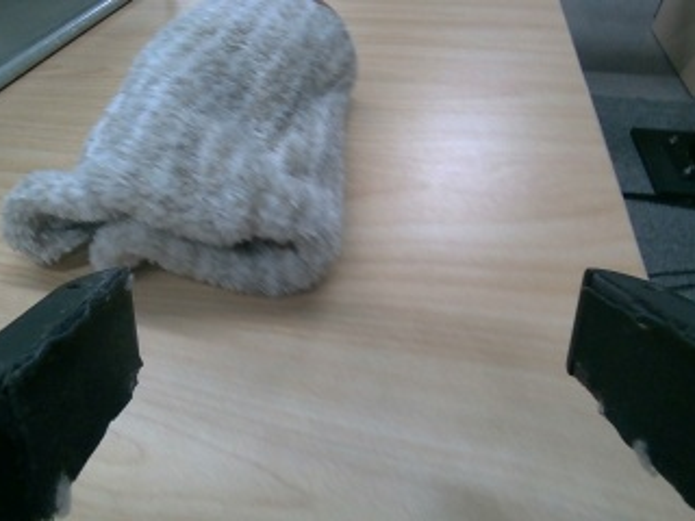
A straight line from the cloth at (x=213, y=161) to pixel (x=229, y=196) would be 0.016m long.
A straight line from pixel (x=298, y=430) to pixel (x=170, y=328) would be 0.059m long.
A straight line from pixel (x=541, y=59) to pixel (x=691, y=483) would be 0.286m long.
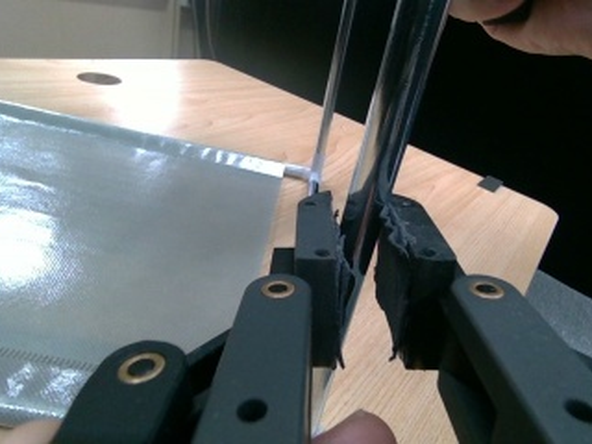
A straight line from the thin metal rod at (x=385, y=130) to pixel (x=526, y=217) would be 0.390m long.
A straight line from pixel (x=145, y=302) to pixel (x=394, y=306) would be 0.165m long.
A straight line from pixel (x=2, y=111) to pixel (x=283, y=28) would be 1.074m long.
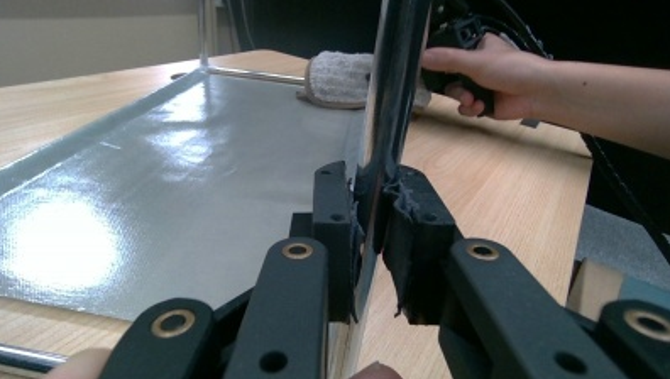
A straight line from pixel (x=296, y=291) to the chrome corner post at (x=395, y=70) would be 0.051m long.
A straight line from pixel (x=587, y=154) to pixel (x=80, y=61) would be 1.692m long.
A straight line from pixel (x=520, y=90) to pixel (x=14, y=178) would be 0.463m long.
